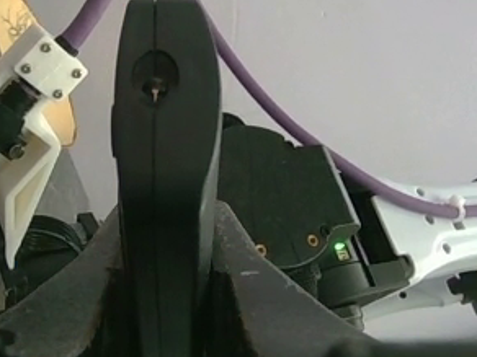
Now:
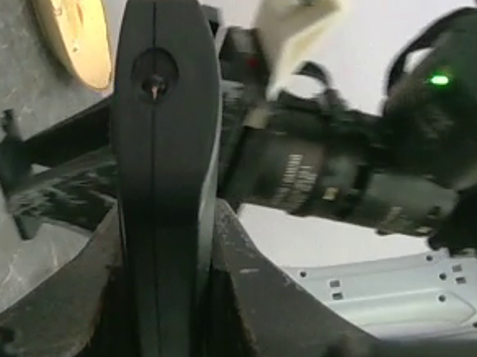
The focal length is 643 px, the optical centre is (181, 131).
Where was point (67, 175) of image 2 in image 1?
hidden
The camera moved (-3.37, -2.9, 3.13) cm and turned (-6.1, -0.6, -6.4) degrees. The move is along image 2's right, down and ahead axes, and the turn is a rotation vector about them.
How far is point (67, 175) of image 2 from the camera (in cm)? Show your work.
Match in image 1: hidden, so can't triangulate
Estimated depth: about 28.5 cm
